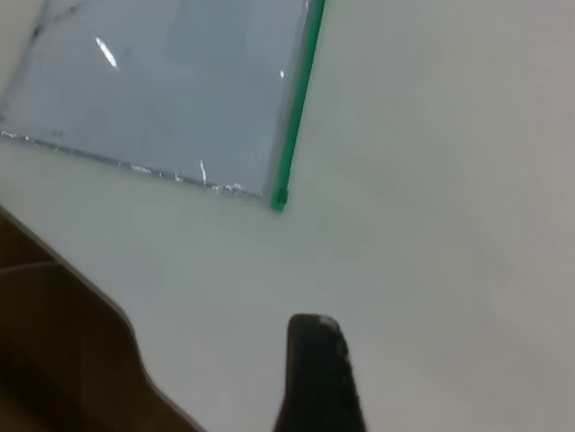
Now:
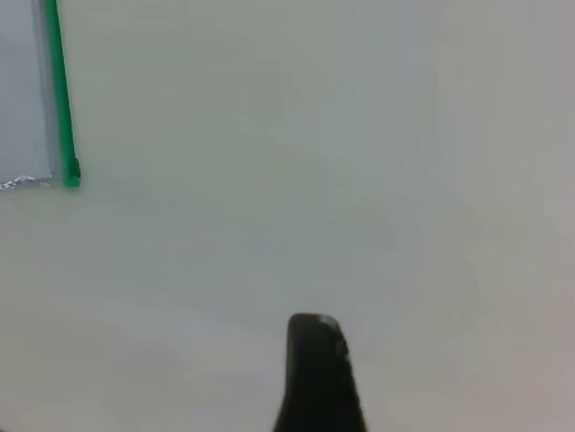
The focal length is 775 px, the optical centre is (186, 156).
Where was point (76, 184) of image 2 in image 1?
[279, 209]
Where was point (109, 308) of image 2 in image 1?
[271, 323]
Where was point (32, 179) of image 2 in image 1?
[246, 191]
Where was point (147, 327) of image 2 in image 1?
hidden
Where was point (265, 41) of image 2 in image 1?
[493, 141]
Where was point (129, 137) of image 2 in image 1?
[338, 185]
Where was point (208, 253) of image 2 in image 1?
[372, 312]
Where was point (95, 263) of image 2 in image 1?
[272, 282]
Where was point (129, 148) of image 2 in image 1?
[334, 195]
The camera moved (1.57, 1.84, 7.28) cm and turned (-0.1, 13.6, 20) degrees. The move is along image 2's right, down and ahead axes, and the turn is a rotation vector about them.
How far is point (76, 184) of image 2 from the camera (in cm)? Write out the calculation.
Same point in image 1: (279, 209)
Lens distortion: small
Without the rotation = (279, 209) rotated by (0.1, -13.6, -20) degrees = (110, 204)
Disparity in x = 110 - 76 = 34 px
Pixels from centre = 110 - 186 = -76 px
Depth = (focal length × move right - pixels from centre × move ahead) / disparity = (775 × 1.57 - (-76) × 7.28) / 34 = (1216.75 - (-553.28)) / 34 = 1770.03 / 34 = 52.1 cm
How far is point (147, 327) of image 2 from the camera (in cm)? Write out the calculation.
Same point in image 1: hidden, so can't triangulate
Depth ≈ 47.6 cm
